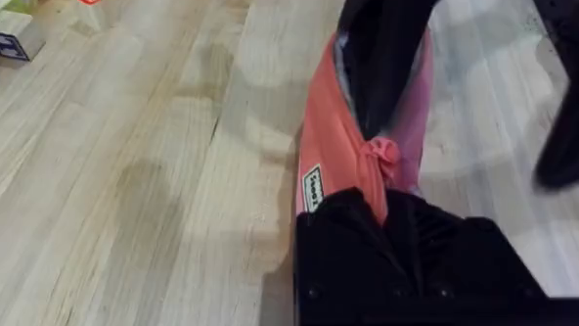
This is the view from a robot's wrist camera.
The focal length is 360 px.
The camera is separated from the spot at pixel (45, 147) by 0.29 metres.
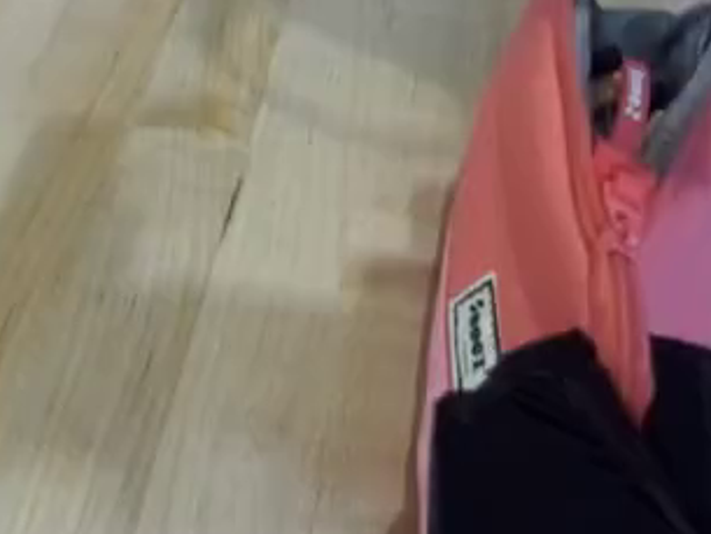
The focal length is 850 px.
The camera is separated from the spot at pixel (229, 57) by 0.36 metres.
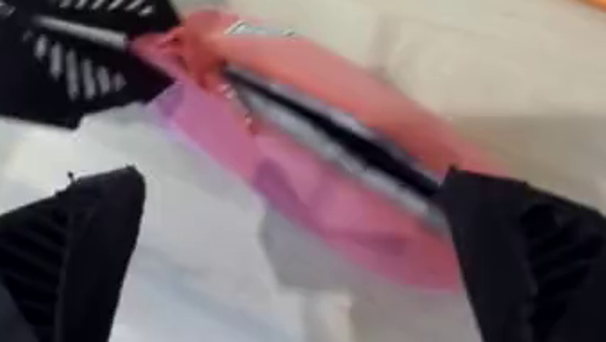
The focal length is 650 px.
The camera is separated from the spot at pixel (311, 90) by 0.32 metres.
